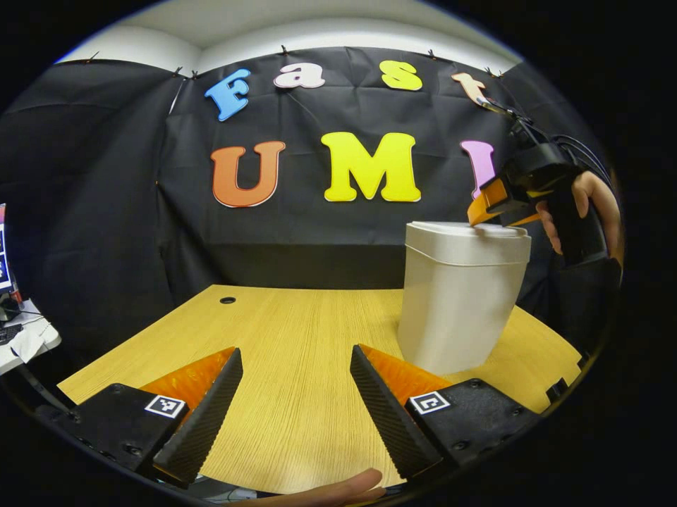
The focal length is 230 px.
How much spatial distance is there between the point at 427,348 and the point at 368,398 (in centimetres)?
27.5

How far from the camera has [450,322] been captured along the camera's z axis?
0.999 ft

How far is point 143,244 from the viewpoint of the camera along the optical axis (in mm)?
605

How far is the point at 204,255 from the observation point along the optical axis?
74.9cm

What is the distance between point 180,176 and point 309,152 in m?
0.511

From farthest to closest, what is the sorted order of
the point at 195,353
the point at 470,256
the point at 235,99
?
the point at 235,99
the point at 195,353
the point at 470,256

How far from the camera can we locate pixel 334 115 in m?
0.715

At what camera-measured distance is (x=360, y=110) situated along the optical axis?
0.718 m

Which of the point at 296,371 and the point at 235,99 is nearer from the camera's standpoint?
the point at 296,371

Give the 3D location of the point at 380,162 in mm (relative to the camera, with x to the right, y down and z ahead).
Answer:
(163, -370, 745)

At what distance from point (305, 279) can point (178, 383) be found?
0.708 meters

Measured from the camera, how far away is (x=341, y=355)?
1.337ft

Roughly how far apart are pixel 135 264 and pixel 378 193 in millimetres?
935

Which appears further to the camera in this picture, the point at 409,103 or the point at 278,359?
the point at 409,103

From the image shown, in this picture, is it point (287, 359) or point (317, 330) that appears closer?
point (287, 359)

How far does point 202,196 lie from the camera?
70.2 cm

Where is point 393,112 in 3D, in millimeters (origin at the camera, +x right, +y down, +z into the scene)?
(252, -640, 724)

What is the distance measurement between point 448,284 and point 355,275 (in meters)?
0.500

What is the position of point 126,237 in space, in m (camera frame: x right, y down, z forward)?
(-0.732, -0.073, 0.527)

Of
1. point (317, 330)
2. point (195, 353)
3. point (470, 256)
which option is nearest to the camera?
point (470, 256)

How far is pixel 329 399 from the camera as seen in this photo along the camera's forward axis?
284mm

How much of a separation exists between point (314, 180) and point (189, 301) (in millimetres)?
622

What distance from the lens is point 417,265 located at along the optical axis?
381 mm
